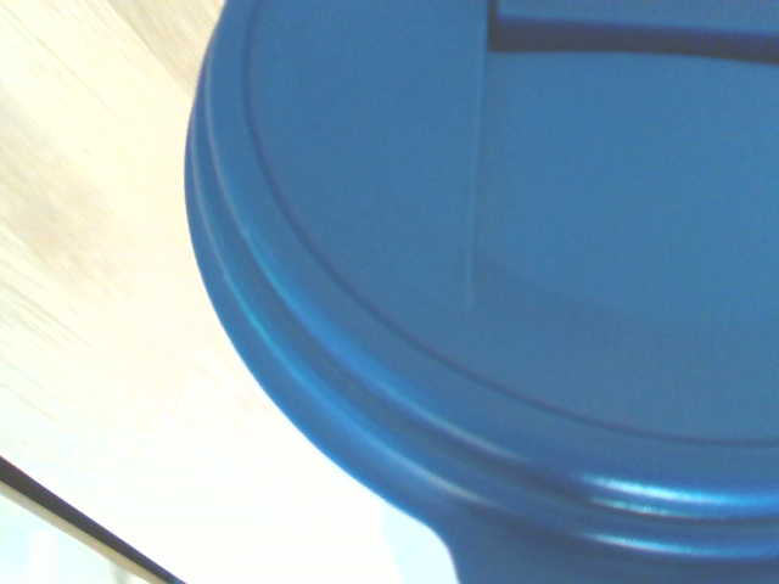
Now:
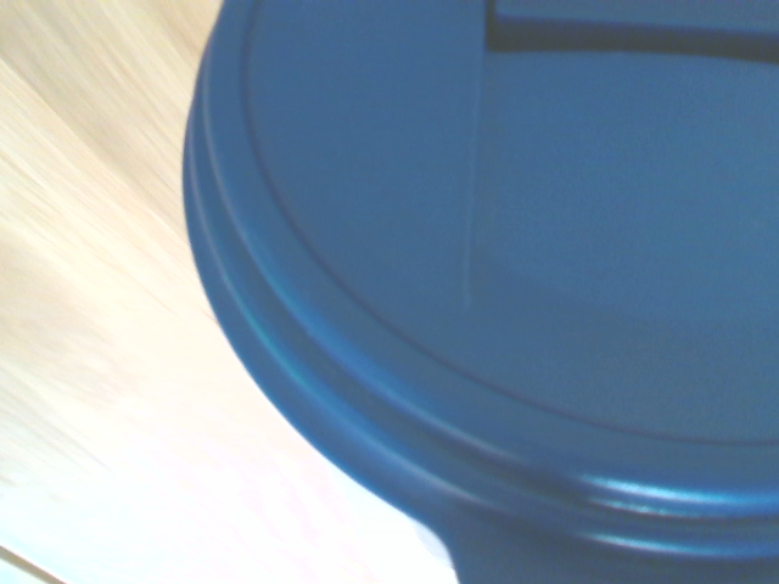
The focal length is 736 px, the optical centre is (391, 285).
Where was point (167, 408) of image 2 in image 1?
[248, 380]
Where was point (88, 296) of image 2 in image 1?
[177, 260]
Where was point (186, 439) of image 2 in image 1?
[265, 415]
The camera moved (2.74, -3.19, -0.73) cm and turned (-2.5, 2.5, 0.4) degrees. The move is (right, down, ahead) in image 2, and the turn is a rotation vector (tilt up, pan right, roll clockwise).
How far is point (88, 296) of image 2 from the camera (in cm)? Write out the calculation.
Match in image 1: (177, 260)
Lens distortion: small
Corrected for the turn = (177, 260) rotated by (2.5, -2.5, -0.4) degrees = (141, 229)
Shift in y = 229 - 296 = -67 px
Pixels from centre = 229 - 285 = -56 px
Depth = (focal length * move down - pixels from centre * move ahead) / shift = (736 * (-3.19) - (-56) * (-0.73)) / (-67) = (-2347.84 - 40.88) / (-67) = -2388.72 / (-67) = 35.7 cm
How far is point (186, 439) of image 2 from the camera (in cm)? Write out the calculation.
Match in image 1: (265, 415)
Lens distortion: small
Corrected for the turn = (265, 415) rotated by (2.5, -2.5, -0.4) degrees = (233, 384)
Shift in y = 384 - 439 = -55 px
Pixels from centre = 384 - 285 = 99 px
Depth = (focal length * move down - pixels from centre * move ahead) / shift = (736 * (-3.19) - 99 * (-0.73)) / (-55) = (-2347.84 - (-72.27)) / (-55) = -2275.57 / (-55) = 41.4 cm
